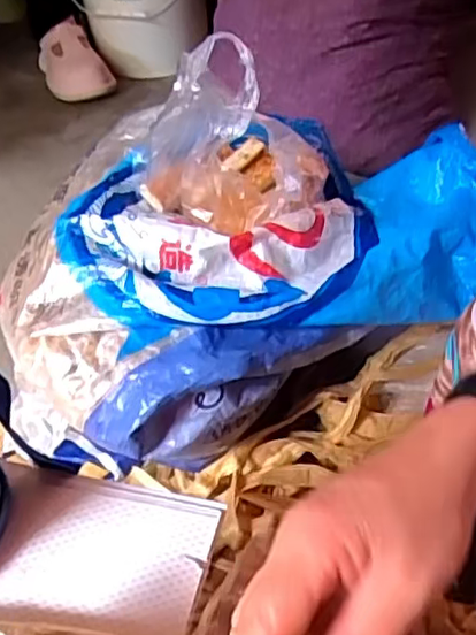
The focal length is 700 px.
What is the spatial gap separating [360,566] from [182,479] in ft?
1.845

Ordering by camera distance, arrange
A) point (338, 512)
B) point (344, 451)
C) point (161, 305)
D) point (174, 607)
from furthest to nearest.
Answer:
1. point (344, 451)
2. point (161, 305)
3. point (174, 607)
4. point (338, 512)

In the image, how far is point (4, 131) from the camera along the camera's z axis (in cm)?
137.0

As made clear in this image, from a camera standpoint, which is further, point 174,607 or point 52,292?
point 52,292

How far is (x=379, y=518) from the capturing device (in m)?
0.266

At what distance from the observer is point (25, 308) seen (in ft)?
2.354

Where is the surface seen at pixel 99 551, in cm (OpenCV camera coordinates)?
(-7.2, 12.2, 38.8)

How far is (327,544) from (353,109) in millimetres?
973

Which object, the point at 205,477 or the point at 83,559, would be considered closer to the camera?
the point at 83,559

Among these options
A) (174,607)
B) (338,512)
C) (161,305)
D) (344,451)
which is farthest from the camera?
(344,451)

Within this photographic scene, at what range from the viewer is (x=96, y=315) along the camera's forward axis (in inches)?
26.96

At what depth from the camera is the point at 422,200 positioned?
0.771 metres

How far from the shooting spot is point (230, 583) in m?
0.583

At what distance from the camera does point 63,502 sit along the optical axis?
41.1 centimetres

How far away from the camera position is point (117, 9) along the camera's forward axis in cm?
132.1

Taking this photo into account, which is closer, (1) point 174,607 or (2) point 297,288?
(1) point 174,607

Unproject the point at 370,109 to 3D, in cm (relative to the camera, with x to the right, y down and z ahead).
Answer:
(21.7, -33.9, 110.6)

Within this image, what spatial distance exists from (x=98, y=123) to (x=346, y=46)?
0.493 meters

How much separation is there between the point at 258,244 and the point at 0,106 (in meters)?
0.967

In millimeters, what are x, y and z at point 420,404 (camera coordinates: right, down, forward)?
(191, 90, 727)

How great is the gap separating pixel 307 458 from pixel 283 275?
215 mm

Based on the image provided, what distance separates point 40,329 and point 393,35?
2.477 feet

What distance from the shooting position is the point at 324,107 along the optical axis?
115.8 centimetres
